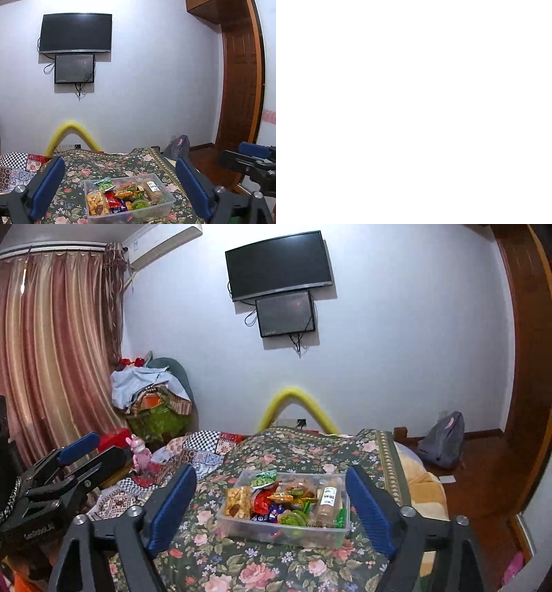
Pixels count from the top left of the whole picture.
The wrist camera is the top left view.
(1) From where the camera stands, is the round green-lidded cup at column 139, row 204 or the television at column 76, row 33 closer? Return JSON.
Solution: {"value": "round green-lidded cup"}
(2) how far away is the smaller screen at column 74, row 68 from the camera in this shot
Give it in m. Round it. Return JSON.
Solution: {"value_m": 1.3}
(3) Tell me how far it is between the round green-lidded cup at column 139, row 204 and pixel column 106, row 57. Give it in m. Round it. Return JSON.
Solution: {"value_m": 1.4}
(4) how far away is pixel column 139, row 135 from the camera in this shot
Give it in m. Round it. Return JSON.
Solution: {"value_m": 1.8}
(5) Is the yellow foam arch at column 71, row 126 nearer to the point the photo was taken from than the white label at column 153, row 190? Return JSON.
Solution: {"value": false}
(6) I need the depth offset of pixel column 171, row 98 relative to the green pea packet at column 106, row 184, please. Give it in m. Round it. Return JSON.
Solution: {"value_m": 1.4}
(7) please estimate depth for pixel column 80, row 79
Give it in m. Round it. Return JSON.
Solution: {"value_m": 1.3}
